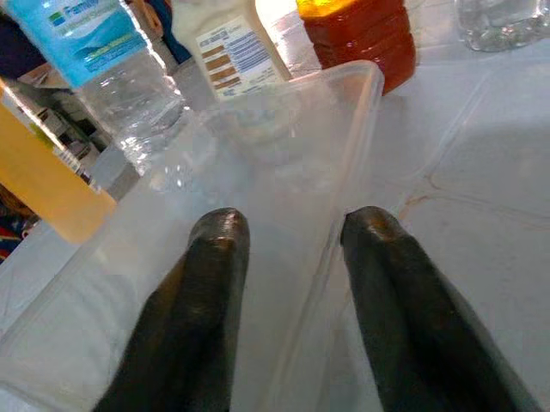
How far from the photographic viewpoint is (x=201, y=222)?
3.59 inches

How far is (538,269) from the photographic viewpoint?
10.4cm

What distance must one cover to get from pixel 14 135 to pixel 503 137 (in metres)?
0.304

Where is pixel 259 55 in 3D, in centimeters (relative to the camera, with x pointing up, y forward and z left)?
(9.0, 21.1, 1.0)

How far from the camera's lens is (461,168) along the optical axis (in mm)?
148

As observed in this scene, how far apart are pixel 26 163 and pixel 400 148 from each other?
262mm

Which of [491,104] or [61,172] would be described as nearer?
[491,104]

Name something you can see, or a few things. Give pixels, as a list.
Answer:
- clear tub (215, 172)

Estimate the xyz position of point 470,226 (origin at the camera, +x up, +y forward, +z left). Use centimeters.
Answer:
(-0.9, 12.6, -7.1)

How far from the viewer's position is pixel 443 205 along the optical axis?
5.45 inches

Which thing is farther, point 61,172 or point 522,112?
point 61,172

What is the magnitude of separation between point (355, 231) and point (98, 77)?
199 mm

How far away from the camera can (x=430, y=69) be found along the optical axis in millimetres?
218

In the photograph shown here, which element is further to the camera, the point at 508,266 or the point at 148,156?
the point at 148,156

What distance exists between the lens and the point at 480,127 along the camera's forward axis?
16.0 cm

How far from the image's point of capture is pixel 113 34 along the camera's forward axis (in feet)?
0.685

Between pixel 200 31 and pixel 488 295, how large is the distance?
0.654 ft

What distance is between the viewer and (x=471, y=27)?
0.208 metres
